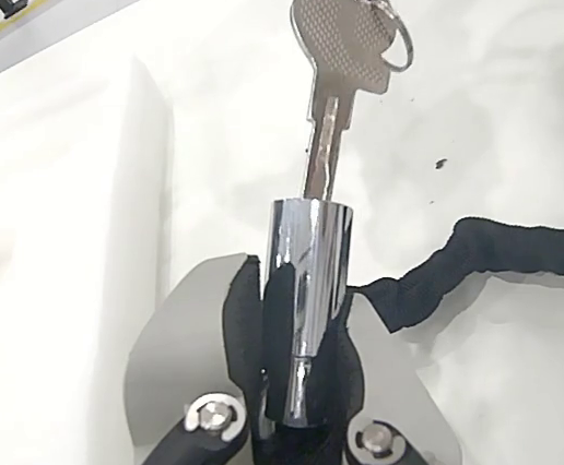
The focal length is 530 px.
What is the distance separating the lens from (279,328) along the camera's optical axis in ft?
0.39

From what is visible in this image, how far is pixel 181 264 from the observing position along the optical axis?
29.3 centimetres

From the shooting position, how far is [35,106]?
39.5 cm

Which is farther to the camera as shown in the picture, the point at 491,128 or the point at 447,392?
the point at 491,128

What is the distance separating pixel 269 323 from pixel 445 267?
11.4 cm

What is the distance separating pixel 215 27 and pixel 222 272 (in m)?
0.38

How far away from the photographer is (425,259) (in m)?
0.22

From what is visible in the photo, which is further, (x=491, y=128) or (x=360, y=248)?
(x=491, y=128)

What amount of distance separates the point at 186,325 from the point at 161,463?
3.2 cm

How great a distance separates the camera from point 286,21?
423 mm

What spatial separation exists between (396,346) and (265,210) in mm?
191

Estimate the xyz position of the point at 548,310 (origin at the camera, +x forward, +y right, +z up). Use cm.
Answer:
(19.8, 10.4, -3.0)

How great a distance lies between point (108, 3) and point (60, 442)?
2.55 metres

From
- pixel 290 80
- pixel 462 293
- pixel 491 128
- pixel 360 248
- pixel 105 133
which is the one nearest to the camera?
pixel 462 293

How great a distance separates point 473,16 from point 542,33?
4.9 cm

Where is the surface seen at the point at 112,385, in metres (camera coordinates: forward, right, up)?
(0.215, -0.072, -0.064)

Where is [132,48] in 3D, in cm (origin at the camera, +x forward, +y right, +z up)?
(49.3, -13.2, 16.2)

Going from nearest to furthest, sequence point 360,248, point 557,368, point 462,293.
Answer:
point 557,368
point 462,293
point 360,248

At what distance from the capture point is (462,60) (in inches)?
12.53

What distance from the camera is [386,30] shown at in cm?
12.5

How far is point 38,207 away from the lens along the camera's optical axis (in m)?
0.32

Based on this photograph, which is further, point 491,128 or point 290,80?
point 290,80

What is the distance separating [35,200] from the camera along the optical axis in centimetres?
32.2
